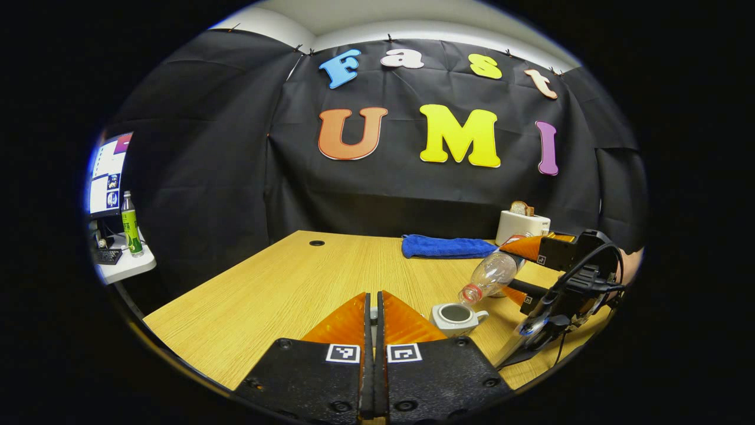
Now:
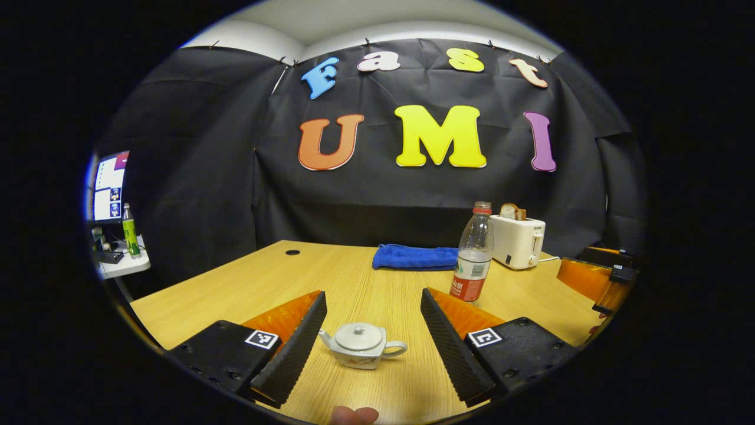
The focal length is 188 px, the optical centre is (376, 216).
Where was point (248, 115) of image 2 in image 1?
[262, 99]
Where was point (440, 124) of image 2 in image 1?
[461, 125]
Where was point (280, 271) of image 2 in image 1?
[314, 263]
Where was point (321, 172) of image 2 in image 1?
[343, 161]
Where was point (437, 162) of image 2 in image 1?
[458, 159]
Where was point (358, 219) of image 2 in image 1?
[381, 210]
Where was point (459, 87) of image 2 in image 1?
[479, 92]
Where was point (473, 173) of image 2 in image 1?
[489, 172]
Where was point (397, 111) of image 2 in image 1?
[422, 109]
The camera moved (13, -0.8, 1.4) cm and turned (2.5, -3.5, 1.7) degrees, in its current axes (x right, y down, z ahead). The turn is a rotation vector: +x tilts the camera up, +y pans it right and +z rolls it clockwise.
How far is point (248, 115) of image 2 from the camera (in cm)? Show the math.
Match in image 1: (262, 99)
Lens distortion: too large to triangulate
Depth by eye: about 67.6 cm
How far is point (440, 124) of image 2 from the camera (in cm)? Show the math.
Match in image 1: (461, 125)
Lens distortion: too large to triangulate
Depth by eye: about 62.2 cm
